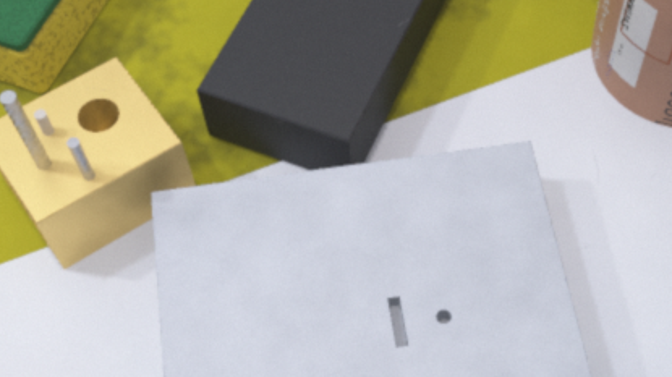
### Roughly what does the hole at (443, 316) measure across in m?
0.006

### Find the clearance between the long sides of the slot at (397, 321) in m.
0.005

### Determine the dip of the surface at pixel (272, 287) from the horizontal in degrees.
0

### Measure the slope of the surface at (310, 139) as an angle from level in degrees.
90

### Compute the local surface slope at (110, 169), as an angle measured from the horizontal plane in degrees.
1

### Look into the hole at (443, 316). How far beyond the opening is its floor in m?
0.008

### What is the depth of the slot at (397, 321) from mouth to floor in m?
0.008

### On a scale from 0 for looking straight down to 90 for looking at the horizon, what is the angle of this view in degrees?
32

